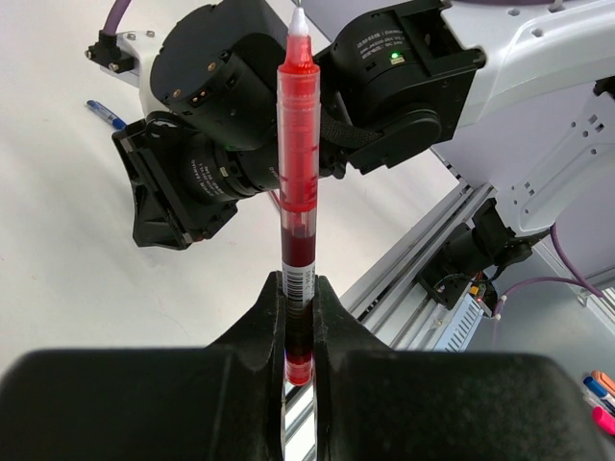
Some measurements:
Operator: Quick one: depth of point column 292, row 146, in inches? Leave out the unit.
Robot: 3.4
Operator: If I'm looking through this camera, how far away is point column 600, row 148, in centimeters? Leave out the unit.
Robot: 34.8
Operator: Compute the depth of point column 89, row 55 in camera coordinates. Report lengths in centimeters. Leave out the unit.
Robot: 24.9
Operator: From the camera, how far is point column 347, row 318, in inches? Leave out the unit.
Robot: 3.8
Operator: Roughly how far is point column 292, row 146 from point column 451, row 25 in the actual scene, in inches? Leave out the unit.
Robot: 7.0
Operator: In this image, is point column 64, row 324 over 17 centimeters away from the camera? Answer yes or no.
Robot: Yes.
